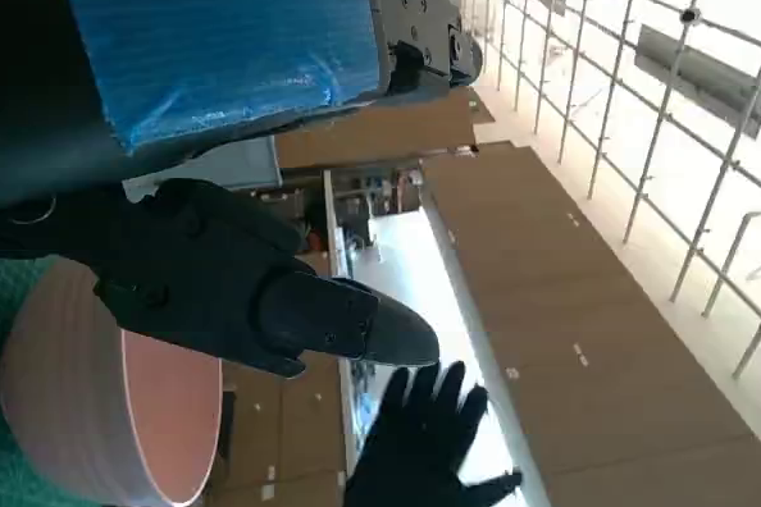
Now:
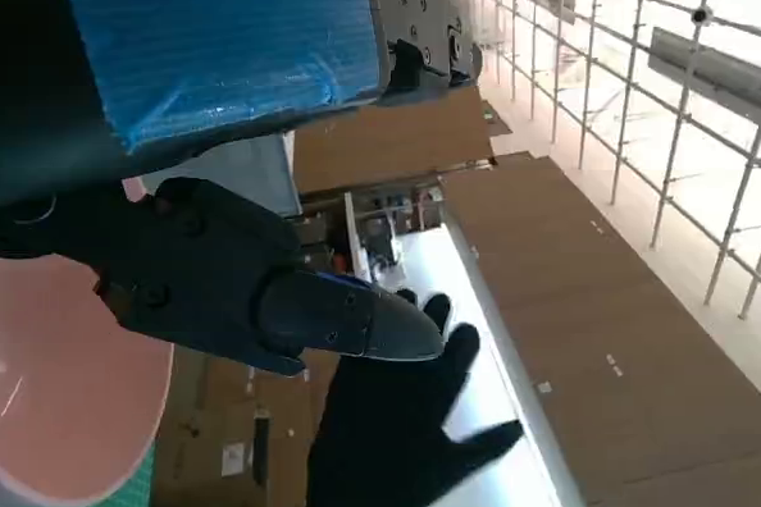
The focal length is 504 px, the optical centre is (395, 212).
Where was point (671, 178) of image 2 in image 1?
[648, 176]
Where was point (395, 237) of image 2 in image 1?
[372, 218]
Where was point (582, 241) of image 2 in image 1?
[557, 232]
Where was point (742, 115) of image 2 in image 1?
[721, 118]
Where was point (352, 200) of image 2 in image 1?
[332, 178]
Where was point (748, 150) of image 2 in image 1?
[724, 152]
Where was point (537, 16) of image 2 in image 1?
[528, 5]
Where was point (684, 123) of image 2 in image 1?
[665, 122]
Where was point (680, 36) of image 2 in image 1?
[668, 36]
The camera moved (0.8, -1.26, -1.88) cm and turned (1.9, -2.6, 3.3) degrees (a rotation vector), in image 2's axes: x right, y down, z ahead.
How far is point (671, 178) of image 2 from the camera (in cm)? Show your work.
Match in image 1: (648, 176)
Lens distortion: small
With the camera's turn undone = (648, 176) rotated by (-1.9, 2.6, -3.3) degrees = (675, 177)
Shift in x = 675 - 671 = 4 px, too small to triangulate
Depth ≈ 371.5 cm
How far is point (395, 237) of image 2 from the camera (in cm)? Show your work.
Match in image 1: (372, 218)
Lens distortion: small
With the camera's turn undone = (372, 218) rotated by (-1.9, 2.6, -3.3) degrees = (396, 235)
Shift in y = 235 - 237 = -2 px, too small to triangulate
Depth ≈ 389.8 cm
